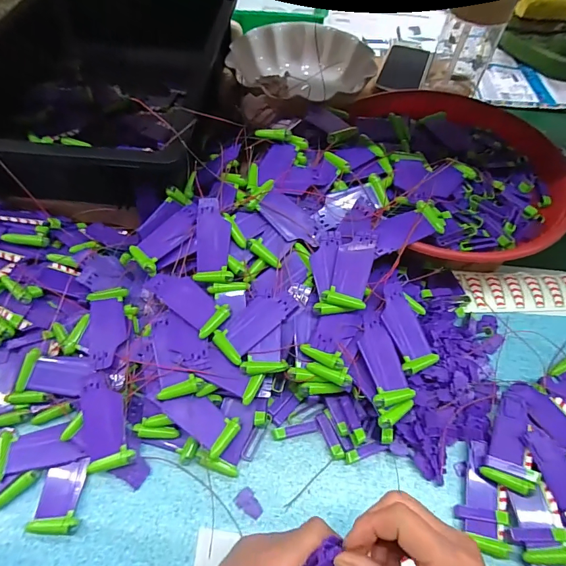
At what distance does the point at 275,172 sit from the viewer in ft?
1.41

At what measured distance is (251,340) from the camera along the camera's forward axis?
0.37 meters

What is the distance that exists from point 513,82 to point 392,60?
26.5 centimetres

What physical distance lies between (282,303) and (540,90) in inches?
29.96

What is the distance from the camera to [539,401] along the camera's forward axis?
15.02 inches

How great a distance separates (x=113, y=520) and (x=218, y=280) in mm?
239

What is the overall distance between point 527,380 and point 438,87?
0.47 meters

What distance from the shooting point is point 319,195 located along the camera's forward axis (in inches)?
16.59

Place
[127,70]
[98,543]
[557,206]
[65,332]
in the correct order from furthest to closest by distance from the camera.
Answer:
[127,70], [557,206], [65,332], [98,543]

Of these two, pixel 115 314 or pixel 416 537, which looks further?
pixel 115 314

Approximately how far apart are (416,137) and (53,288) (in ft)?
1.68

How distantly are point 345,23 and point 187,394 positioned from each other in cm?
93.8

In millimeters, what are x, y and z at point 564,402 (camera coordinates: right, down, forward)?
(285, 121, 377)

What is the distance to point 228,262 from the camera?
393mm

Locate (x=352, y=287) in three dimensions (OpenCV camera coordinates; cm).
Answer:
(6.9, 0.5, 37.2)

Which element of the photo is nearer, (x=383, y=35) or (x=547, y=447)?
(x=547, y=447)

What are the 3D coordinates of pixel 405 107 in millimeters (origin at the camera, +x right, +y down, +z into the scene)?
(183, -261, 554)

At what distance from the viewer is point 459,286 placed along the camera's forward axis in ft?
1.52

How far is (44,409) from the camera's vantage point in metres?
0.37

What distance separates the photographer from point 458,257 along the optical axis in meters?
0.41

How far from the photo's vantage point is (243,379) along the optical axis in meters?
0.36

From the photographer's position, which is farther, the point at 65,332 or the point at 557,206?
the point at 557,206

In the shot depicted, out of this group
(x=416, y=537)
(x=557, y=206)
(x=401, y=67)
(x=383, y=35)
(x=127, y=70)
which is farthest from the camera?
(x=383, y=35)
